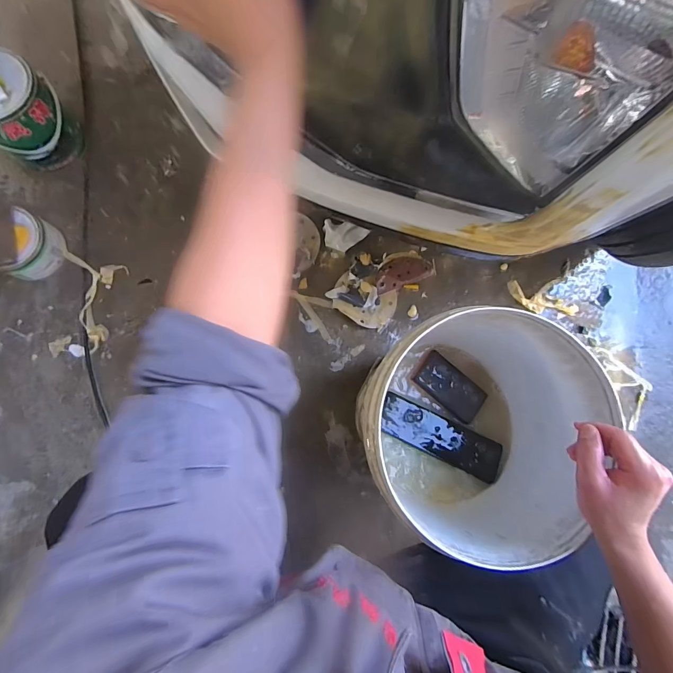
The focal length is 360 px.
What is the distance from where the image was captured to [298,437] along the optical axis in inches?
30.33

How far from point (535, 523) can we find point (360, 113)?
55.3 centimetres

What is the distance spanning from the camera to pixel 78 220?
80.2cm

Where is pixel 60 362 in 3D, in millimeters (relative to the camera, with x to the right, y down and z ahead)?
(-591, 56, 763)

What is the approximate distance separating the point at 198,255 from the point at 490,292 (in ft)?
2.459

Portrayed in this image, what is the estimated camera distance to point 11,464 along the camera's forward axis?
2.450ft

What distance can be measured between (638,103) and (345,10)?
0.261 metres

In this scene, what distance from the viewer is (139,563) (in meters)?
0.156

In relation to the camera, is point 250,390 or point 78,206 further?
point 78,206

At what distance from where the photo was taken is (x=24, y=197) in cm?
79.7

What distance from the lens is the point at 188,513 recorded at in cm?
17.8

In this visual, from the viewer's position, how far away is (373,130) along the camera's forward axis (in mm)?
379

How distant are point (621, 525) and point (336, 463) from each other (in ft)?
1.620

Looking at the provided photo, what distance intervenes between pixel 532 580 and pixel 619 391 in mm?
602

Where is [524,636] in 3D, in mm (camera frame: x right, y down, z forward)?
(239, 380, 453)

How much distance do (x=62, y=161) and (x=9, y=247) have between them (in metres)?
0.227

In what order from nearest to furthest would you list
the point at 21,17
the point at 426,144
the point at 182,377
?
the point at 182,377, the point at 426,144, the point at 21,17

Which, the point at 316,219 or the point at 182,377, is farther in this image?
the point at 316,219

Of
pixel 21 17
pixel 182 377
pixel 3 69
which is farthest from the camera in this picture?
pixel 21 17

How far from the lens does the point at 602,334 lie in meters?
0.884

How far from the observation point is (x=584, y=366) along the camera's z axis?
1.534 feet

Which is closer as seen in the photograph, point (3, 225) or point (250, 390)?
point (250, 390)

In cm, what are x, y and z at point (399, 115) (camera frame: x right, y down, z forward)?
(6.3, -22.1, 35.7)
